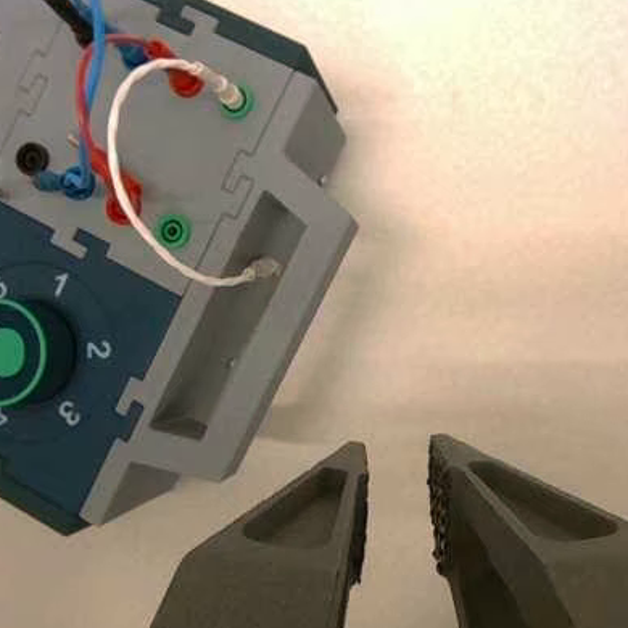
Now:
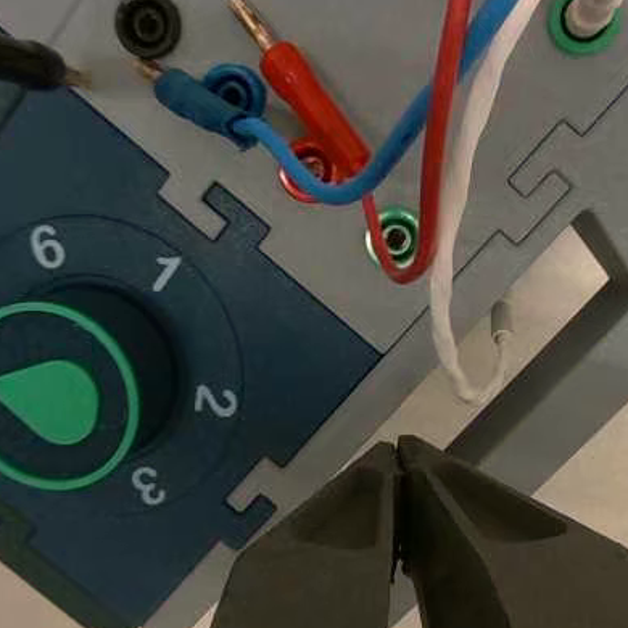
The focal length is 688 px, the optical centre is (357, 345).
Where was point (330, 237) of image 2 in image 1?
[139, 240]
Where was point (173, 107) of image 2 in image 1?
[46, 188]
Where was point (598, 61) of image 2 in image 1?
[250, 118]
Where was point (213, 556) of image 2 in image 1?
[114, 450]
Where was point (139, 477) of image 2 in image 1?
[63, 409]
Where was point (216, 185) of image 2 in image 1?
[79, 230]
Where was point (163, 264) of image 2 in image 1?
[58, 280]
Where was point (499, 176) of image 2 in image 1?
[217, 185]
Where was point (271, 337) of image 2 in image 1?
[121, 303]
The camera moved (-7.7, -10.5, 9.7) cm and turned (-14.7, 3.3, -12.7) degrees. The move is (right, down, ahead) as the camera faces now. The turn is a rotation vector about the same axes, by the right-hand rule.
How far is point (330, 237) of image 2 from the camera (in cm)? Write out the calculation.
In image 1: (139, 240)
Lens distortion: small
Corrected for the turn = (139, 240) rotated by (14.7, -3.3, 12.7) degrees = (126, -12)
Parallax in y = -12 - 237 = -249 px
Pixels from centre = -12 - 345 = -357 px
Depth = (focal length * move down - pixels from centre * move ahead) / parallax = (688 * (-10.5) - (-357) * 9.7) / (-249) = (-7224 - (-3462.9)) / (-249) = -3761.1 / (-249) = 15.1 cm
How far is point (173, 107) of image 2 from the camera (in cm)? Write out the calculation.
In image 1: (46, 188)
Lens distortion: small
Corrected for the turn = (46, 188) rotated by (14.7, -3.3, 12.7) degrees = (28, -103)
Parallax in y = -103 - 107 = -210 px
Pixels from centre = -103 - 345 = -448 px
Depth = (focal length * move down - pixels from centre * move ahead) / parallax = (688 * (-10.5) - (-448) * 9.7) / (-210) = (-7224 - (-4345.6)) / (-210) = -2878.4 / (-210) = 13.7 cm
